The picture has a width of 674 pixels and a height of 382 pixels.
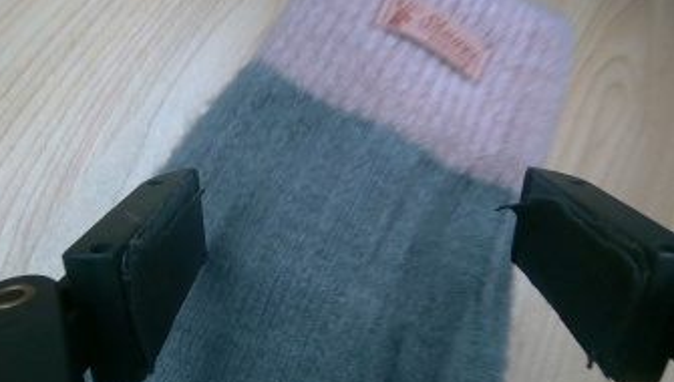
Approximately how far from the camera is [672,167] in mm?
160

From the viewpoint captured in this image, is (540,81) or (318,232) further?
(540,81)

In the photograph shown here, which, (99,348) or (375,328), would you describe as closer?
(99,348)

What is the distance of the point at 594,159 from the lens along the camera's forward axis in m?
0.16

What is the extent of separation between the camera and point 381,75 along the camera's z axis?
0.15 m

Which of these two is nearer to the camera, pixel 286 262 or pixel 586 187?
pixel 586 187

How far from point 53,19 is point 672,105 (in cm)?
22.6

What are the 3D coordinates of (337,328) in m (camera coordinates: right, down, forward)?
(0.000, 0.035, 0.111)

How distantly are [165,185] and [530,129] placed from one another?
0.12 meters

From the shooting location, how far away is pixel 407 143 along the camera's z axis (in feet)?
0.46

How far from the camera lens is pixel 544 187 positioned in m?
0.09

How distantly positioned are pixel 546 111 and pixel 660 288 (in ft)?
0.35

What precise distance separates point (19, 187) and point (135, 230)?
0.263ft

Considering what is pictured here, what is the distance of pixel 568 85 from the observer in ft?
0.54

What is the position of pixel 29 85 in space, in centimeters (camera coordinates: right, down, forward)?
(-9.7, -3.3, 13.6)

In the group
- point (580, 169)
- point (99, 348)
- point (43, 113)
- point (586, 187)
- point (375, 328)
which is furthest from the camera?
point (580, 169)

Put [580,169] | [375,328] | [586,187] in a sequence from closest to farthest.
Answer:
[586,187] < [375,328] < [580,169]

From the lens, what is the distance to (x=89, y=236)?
0.07 meters

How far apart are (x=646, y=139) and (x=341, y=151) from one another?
0.385ft

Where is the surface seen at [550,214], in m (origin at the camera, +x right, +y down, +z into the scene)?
(0.044, 0.005, 0.091)

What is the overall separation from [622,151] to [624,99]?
0.073 ft

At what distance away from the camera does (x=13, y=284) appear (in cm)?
6.6

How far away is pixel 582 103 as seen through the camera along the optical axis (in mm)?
164
